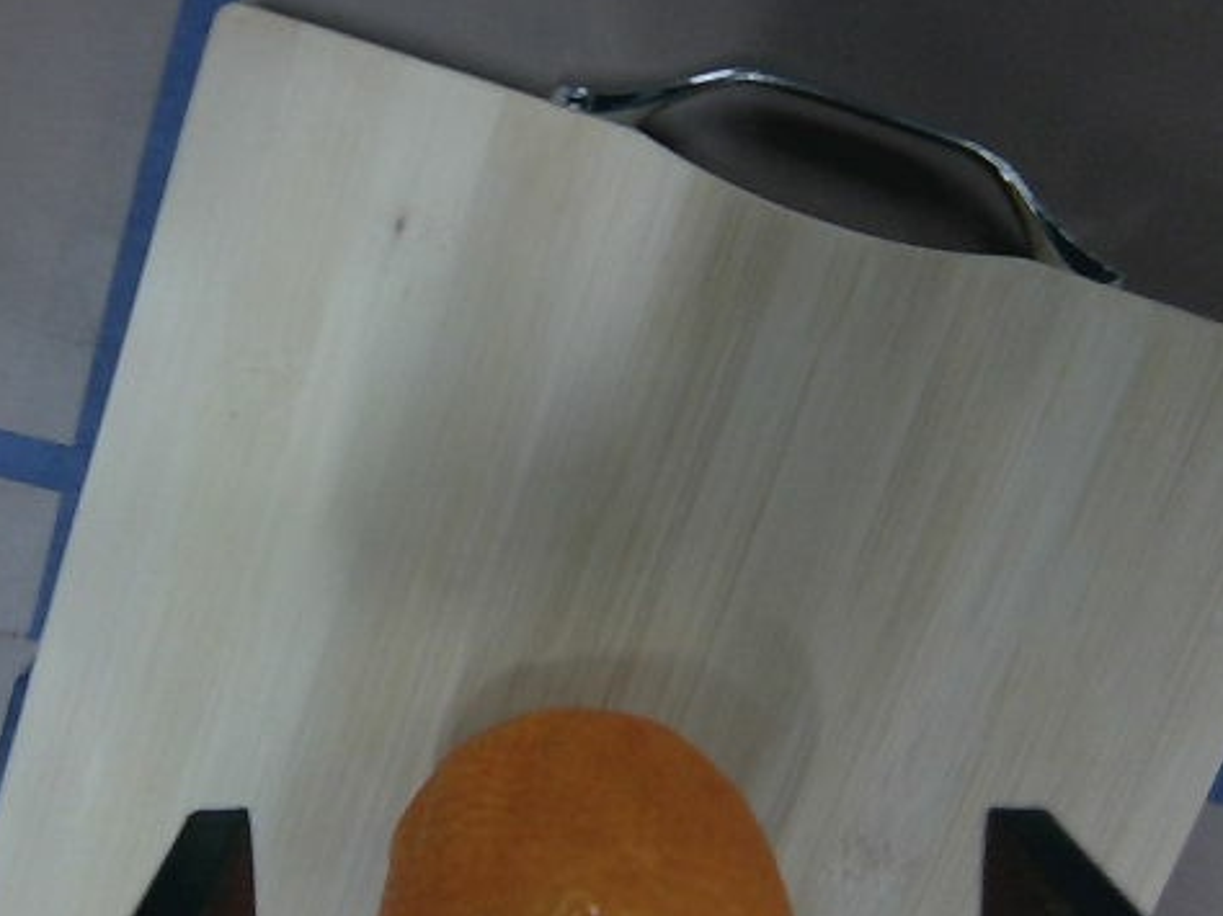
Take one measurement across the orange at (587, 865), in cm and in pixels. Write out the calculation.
Real size ≈ 6.6 cm
Endpoints: (390, 865), (777, 865)
Size in the image = 777 - 390 = 387 px
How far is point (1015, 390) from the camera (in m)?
0.234
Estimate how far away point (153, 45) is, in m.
0.227
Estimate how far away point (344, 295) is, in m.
0.227
